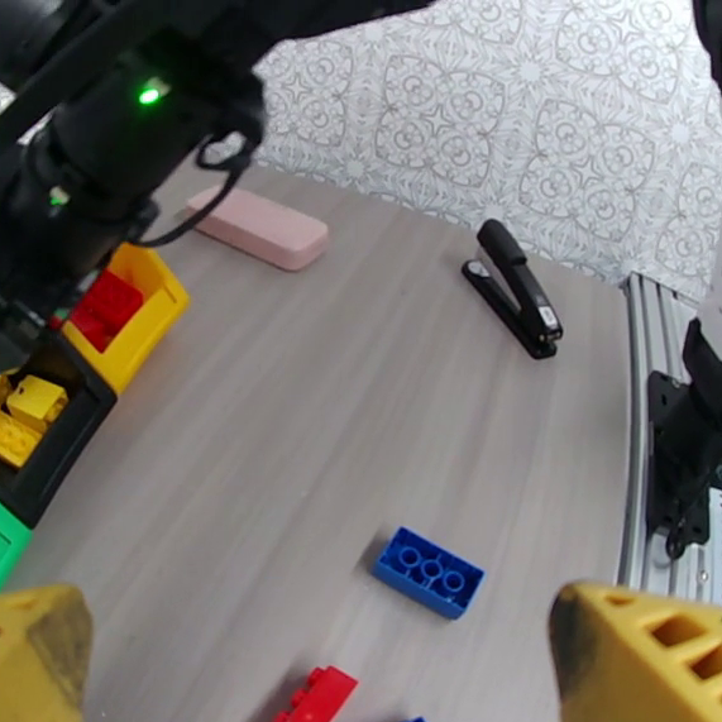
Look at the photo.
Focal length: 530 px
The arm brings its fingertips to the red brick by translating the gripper 0.4cm to the left, 17.5cm down and 6.1cm forward.
